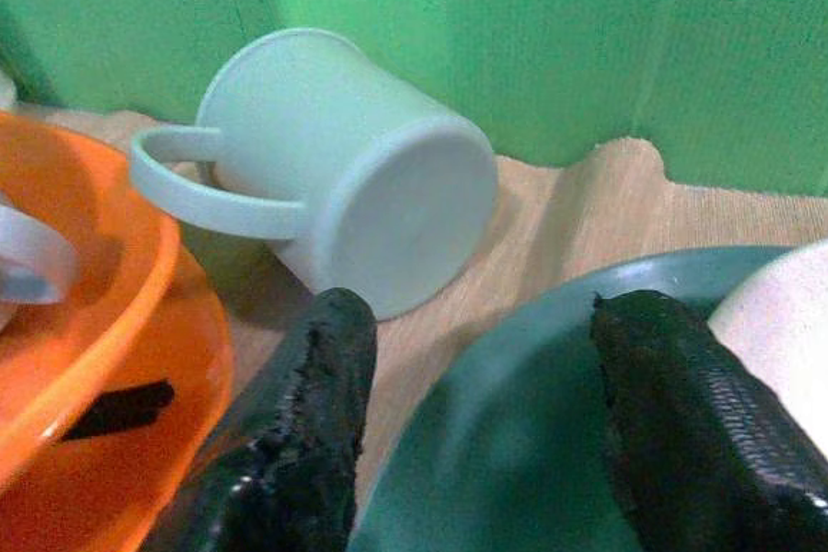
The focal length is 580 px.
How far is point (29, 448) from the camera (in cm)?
10.5
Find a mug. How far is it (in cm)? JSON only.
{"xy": [365, 182], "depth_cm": 15.1}
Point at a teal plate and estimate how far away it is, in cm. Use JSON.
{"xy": [492, 519], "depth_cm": 13.2}
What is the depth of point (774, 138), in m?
0.214
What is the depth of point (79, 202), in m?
0.188
